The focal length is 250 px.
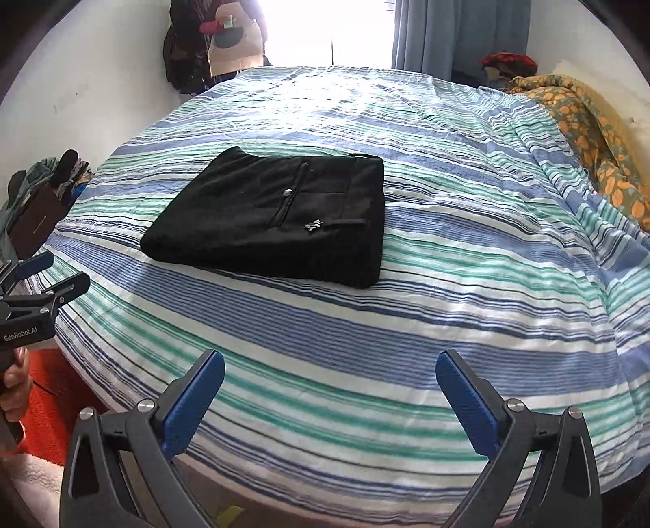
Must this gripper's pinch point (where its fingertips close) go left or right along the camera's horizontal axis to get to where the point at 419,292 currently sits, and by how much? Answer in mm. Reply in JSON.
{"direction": "right", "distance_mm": 97}

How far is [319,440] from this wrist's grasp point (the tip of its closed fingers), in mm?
104

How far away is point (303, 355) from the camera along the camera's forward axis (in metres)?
0.21

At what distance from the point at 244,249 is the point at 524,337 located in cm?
32.1

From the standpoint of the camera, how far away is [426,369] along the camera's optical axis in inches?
7.87

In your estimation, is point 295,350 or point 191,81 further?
point 191,81

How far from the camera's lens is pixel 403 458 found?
0.15m

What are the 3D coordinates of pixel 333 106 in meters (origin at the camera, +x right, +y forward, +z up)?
(0.025, 0.621, 0.508)

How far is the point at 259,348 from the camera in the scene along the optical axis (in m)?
0.22

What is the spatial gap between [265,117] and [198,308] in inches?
23.40

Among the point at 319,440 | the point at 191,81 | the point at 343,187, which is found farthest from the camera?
the point at 191,81

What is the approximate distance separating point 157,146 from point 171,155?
154mm

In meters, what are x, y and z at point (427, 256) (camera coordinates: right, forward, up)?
(0.123, 0.282, 0.024)

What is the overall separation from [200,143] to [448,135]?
646 millimetres

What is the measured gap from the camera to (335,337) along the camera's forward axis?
0.735ft

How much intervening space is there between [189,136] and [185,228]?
19.60 inches

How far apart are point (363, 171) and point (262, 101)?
2.150ft

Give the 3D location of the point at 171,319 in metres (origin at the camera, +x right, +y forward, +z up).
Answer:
(-0.173, 0.241, -0.048)

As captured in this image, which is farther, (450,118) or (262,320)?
(450,118)

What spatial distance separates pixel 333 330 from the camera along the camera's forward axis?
0.23 metres

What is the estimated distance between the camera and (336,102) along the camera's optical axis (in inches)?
25.18

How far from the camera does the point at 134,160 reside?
53.5cm

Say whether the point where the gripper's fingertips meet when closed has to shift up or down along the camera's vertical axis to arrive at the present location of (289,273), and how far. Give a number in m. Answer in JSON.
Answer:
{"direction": "up", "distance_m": 0.040}

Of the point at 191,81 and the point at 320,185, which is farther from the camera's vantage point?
the point at 191,81

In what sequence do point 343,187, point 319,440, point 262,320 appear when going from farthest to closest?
point 343,187 > point 262,320 > point 319,440

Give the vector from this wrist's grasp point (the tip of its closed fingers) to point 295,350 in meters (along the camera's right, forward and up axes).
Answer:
(-0.028, 0.089, -0.030)

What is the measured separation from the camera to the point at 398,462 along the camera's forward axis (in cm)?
15.3
